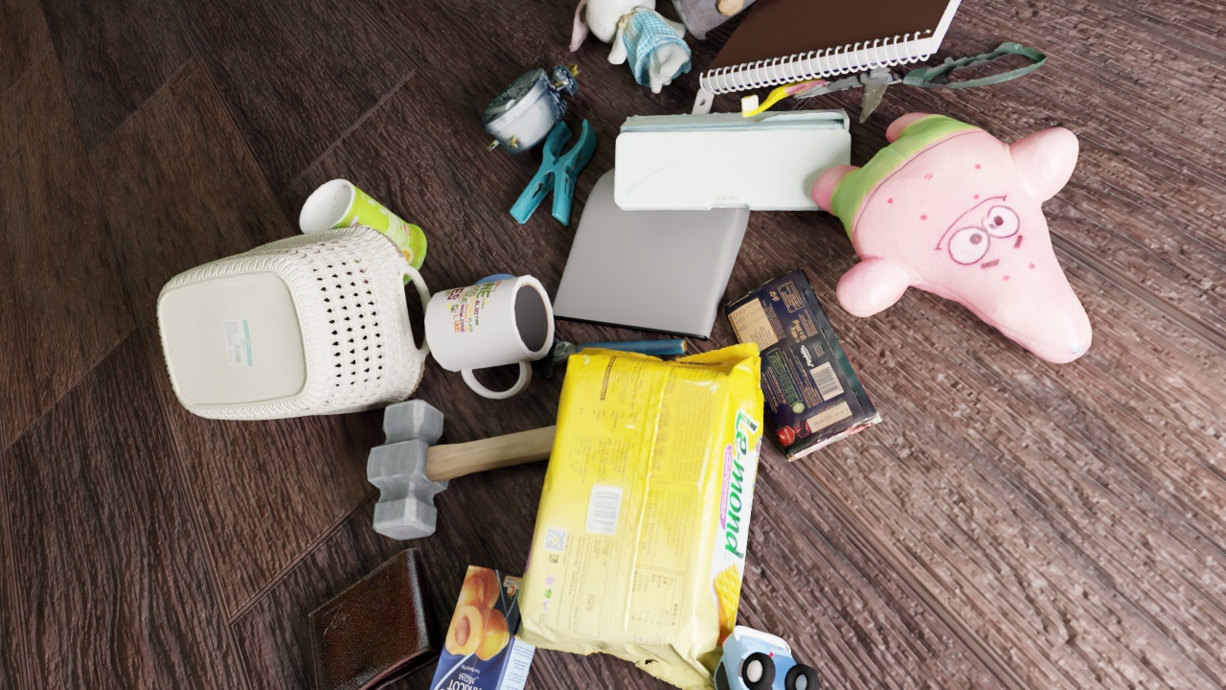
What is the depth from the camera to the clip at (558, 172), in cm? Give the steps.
Edge pixels: (568, 126), (518, 223)
Physical span parallel to the image plane ≈ 11.3 cm
Span in pixels = √((568 − 518)² + (223 − 126)²) = 109 px
Focal length ≈ 880 px
Depth = focal length × physical span / span in pixels = 880 × 11.3 / 109 = 91.2 cm
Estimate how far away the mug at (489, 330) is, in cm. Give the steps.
Edge pixels: (425, 337), (554, 337)
Physical span parallel to the image plane ≈ 11.5 cm
Span in pixels = 554 − 425 = 129 px
Depth = focal length × physical span / span in pixels = 880 × 11.5 / 129 = 78.4 cm
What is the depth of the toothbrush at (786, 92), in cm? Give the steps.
Edge pixels: (741, 109), (826, 81)
Physical span parallel to the image plane ≈ 7.8 cm
Span in pixels = √((826 − 741)² + (109 − 81)²) = 89 px
Depth = focal length × physical span / span in pixels = 880 × 7.8 / 89 = 77.1 cm
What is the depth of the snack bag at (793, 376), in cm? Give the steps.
Edge pixels: (754, 288), (836, 441)
Physical span parallel to the image plane ≈ 13.5 cm
Span in pixels = √((836 − 754)² + (441 − 288)²) = 174 px
Depth = focal length × physical span / span in pixels = 880 × 13.5 / 174 = 68.3 cm
